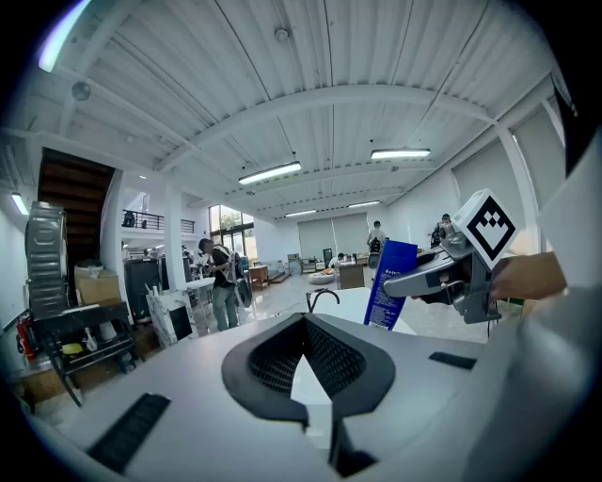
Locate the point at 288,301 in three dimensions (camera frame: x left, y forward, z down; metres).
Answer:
(0.295, 3.140, 1.363)

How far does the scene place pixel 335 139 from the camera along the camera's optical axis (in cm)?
207.7

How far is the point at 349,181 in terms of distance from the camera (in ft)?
12.212

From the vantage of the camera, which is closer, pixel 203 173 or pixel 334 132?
pixel 334 132

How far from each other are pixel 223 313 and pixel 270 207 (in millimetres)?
3857

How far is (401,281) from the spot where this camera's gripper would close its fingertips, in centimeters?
13.3

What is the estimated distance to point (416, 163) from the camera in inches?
102.48

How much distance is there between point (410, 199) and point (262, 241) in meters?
5.598

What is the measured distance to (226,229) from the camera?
202.96 inches

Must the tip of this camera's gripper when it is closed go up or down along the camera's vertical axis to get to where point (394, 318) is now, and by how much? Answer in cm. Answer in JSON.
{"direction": "down", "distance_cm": 5.7}

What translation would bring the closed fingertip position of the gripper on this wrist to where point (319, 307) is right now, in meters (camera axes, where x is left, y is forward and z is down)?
(-0.178, 1.257, 0.604)

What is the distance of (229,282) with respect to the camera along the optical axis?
1.831 meters

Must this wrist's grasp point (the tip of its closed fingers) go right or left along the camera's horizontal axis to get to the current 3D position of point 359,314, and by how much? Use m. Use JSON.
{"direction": "right", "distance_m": 0.493}

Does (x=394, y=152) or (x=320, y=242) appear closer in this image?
(x=394, y=152)

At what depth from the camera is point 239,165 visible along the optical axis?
7.816ft

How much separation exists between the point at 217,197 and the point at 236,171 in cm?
101.4

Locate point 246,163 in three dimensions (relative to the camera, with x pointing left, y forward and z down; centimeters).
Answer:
(101.6, 237.3, -149.6)

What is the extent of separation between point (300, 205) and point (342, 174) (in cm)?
213.9

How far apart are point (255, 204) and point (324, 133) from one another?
10.647ft

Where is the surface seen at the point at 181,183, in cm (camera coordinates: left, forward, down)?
(223.7, 207.3, -111.7)

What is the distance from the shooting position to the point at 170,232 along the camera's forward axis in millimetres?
1860

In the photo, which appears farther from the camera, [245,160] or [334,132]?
[245,160]

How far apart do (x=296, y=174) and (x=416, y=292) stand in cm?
340.2

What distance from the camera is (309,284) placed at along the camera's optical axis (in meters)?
4.339

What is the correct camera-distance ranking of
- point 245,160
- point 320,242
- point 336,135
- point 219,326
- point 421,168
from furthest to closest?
point 320,242, point 421,168, point 245,160, point 336,135, point 219,326

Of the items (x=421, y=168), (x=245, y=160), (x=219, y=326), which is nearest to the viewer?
(x=219, y=326)

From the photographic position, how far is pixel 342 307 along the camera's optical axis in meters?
1.295
